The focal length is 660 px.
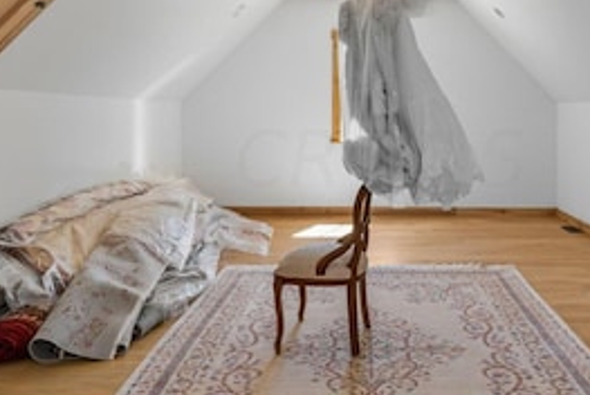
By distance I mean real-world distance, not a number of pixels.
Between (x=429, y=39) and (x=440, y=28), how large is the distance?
187mm

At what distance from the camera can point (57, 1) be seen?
3.65 meters

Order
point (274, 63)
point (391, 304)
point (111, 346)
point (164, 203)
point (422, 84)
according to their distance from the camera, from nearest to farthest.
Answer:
point (422, 84)
point (111, 346)
point (391, 304)
point (164, 203)
point (274, 63)

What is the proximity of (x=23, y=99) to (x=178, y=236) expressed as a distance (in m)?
1.26

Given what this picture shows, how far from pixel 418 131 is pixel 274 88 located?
15.8ft

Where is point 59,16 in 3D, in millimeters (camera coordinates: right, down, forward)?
(-1289, -1020, 3801)

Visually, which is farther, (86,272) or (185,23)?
(185,23)

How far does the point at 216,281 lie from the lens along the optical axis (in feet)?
14.5

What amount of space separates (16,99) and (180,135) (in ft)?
10.8

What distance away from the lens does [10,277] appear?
363 centimetres

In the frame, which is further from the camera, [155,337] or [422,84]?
[155,337]

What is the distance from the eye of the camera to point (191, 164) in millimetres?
7447

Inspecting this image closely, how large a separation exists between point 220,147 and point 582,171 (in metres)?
3.83

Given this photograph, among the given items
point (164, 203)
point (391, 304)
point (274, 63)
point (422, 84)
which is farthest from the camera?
point (274, 63)

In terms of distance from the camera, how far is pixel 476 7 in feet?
21.1

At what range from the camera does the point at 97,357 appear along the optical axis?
126 inches

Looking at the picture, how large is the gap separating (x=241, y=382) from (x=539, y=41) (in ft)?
13.6

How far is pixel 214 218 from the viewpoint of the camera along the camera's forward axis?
5.95 metres

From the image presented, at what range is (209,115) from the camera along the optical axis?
24.2ft

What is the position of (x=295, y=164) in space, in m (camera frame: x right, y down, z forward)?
(0.03, -0.37, 7.28)

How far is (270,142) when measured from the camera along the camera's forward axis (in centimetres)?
730

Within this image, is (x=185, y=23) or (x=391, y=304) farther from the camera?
(x=185, y=23)

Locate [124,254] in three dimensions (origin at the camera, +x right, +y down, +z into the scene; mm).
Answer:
(-943, 312, 3920)
